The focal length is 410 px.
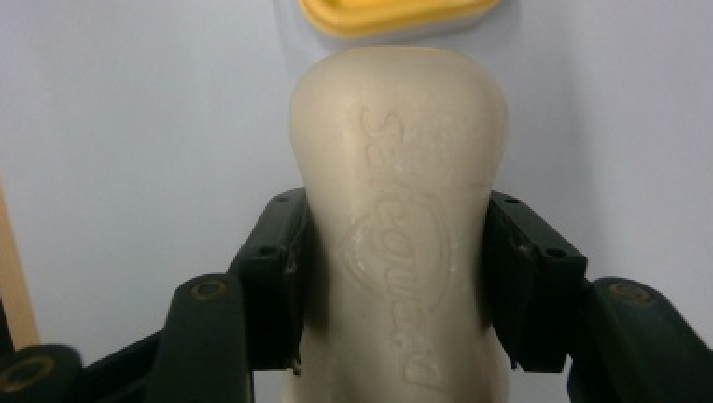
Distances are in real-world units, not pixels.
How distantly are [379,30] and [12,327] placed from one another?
24.7 cm

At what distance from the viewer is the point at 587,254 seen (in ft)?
0.702

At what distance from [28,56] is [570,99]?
0.897 feet

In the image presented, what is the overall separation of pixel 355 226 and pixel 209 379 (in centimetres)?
3.6

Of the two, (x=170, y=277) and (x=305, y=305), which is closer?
(x=305, y=305)

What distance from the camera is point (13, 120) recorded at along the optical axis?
20.2 cm

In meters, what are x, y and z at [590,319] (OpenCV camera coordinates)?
(0.040, 0.020, 0.068)

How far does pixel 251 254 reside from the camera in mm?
73

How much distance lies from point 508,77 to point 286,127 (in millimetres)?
115

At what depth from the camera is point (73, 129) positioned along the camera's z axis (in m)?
0.203

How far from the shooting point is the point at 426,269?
76 mm

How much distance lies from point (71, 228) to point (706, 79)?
1.100 feet

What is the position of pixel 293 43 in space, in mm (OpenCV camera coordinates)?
(-31, -78, 201)

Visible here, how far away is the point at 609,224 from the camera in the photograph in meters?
0.213

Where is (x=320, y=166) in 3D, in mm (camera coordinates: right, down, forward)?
(-7, -7, 79)

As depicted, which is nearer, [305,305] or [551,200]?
[305,305]

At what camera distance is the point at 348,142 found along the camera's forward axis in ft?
0.243

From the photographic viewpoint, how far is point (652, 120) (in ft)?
0.685

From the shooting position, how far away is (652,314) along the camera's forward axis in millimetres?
64

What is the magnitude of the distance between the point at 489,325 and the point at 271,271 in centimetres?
4.8

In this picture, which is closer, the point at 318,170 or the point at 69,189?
the point at 318,170
